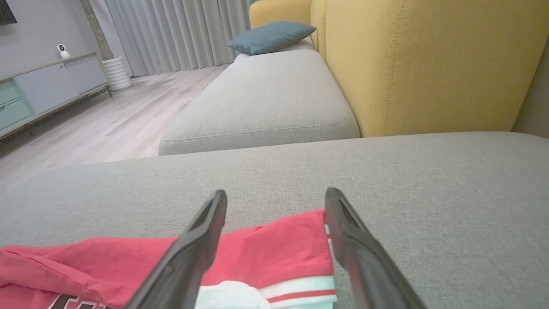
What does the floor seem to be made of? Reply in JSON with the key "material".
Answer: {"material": "wood or wood-look planks"}
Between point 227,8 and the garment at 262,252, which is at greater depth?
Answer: Point 227,8.
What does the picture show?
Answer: A two-fingered gripper is over a red and white piece of fabric on a grey sofa, with a cabinet and curtains in the background.
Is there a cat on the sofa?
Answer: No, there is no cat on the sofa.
